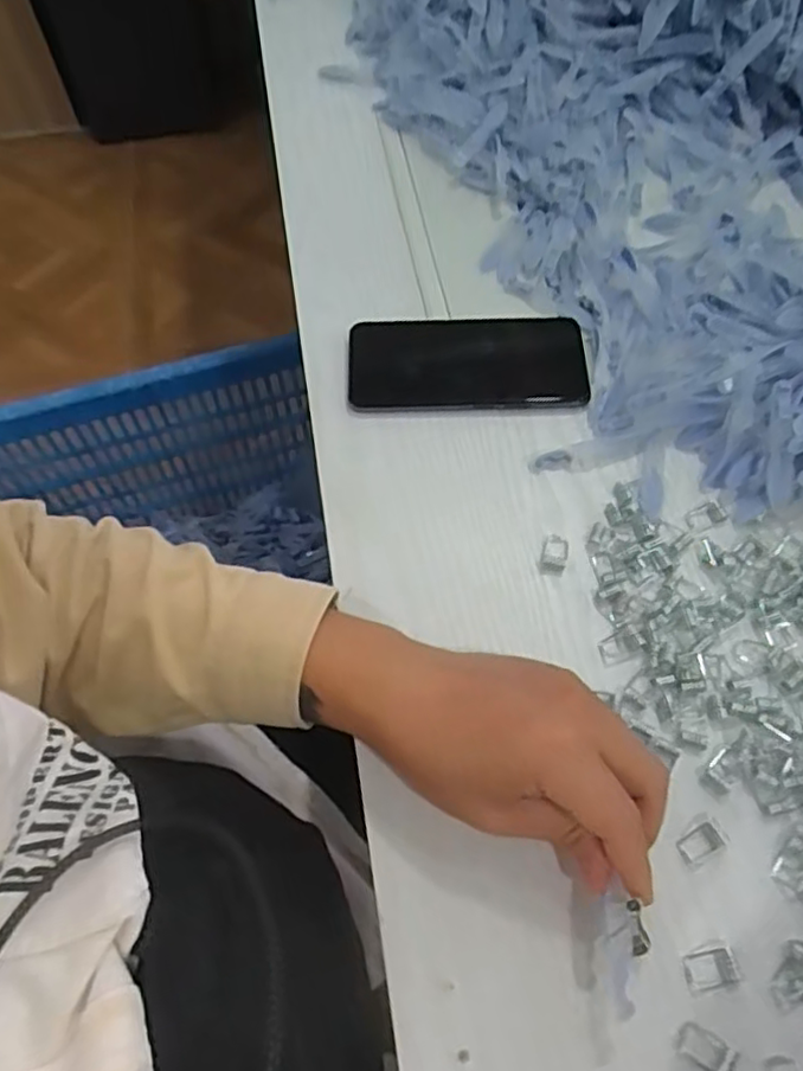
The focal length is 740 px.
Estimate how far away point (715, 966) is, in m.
0.331
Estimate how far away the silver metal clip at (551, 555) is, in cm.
43.1
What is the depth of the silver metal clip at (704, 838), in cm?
36.0
